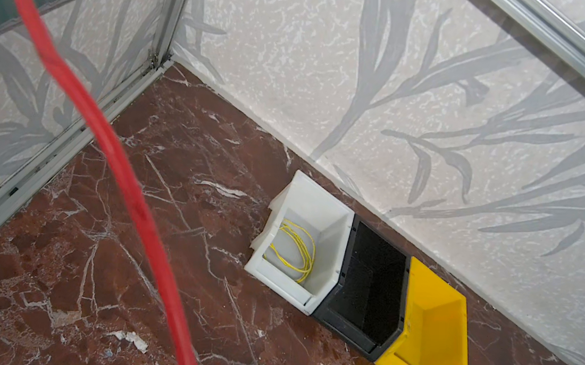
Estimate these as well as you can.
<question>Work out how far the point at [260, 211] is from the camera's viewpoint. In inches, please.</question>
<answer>25.2 inches</answer>
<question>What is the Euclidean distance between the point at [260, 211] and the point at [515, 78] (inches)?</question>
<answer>16.8 inches</answer>
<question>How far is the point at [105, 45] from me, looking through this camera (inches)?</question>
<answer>20.8 inches</answer>
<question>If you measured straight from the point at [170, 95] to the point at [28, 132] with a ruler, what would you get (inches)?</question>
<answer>10.6 inches</answer>
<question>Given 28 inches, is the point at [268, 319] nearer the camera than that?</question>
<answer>yes</answer>
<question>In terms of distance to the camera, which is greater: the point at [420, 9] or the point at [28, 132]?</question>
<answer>the point at [420, 9]</answer>
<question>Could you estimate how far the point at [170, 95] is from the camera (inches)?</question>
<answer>25.7 inches</answer>
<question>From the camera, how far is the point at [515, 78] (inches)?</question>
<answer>25.2 inches</answer>
